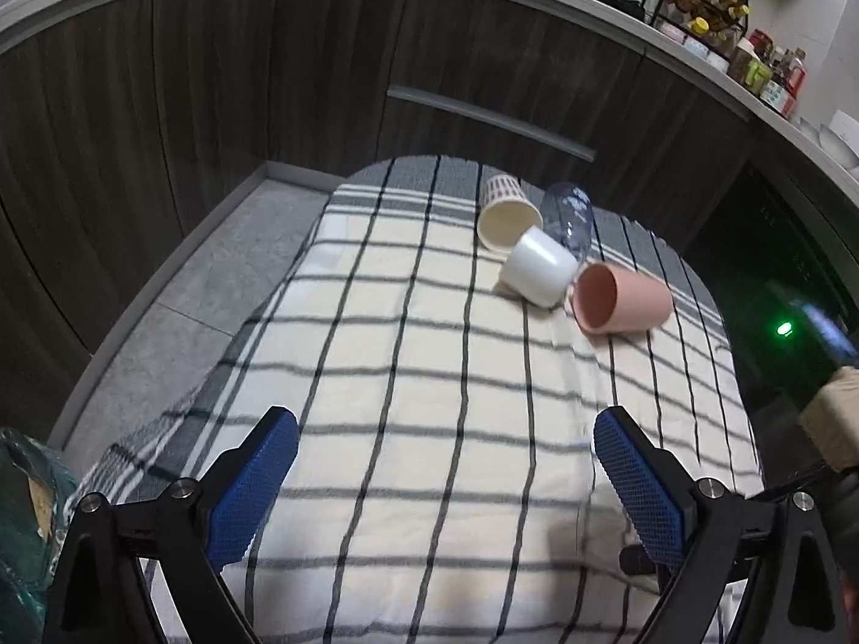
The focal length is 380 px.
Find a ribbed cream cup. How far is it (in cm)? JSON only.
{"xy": [506, 212], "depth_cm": 41.0}
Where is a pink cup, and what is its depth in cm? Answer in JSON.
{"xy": [622, 299], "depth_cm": 34.5}
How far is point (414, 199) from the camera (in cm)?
46.9
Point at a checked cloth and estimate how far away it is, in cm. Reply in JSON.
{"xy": [426, 380], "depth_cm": 30.9}
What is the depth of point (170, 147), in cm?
63.6
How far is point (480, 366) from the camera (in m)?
0.331
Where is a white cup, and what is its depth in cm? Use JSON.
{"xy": [540, 267], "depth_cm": 35.9}
